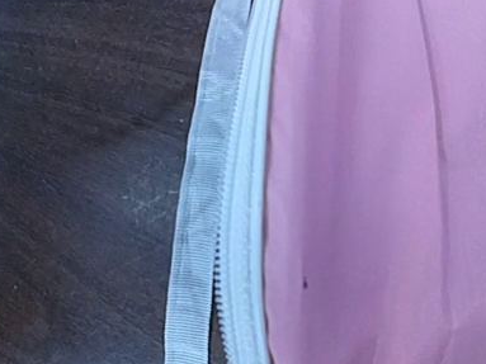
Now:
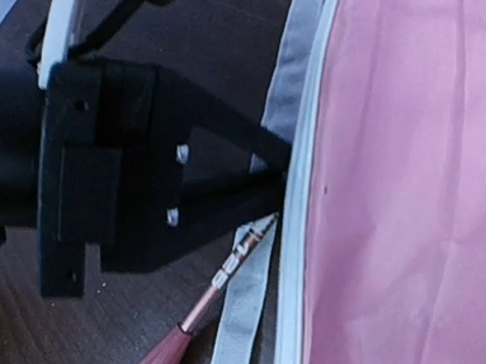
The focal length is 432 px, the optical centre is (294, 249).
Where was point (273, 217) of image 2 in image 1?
moved
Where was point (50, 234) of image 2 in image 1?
moved
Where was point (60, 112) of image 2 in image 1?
moved
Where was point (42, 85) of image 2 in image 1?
out of view
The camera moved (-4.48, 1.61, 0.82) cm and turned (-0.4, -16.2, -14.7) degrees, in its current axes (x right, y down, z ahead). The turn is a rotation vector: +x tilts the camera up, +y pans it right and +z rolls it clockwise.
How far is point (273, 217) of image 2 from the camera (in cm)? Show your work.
Same point in image 1: it moved, so can't triangulate
Depth by eye ~ 19.3 cm
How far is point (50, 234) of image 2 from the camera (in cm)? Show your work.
Same point in image 1: it moved, so can't triangulate
Depth by eye ~ 10.4 cm
